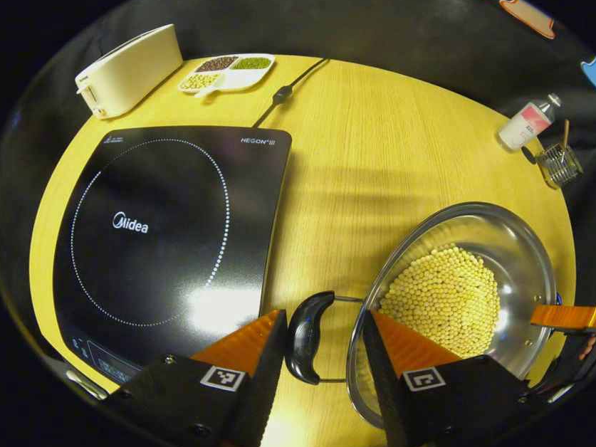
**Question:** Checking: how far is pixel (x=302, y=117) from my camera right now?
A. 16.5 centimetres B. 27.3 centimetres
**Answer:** B

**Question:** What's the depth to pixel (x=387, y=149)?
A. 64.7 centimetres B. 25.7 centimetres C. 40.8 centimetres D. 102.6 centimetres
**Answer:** B

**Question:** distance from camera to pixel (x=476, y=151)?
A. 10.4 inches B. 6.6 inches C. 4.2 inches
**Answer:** A

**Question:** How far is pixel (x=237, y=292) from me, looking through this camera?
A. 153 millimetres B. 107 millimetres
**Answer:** A

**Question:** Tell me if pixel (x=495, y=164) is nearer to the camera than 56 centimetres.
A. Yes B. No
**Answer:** A

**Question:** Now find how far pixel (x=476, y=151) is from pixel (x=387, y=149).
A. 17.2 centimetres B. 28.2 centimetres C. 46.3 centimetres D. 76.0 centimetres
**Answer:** A

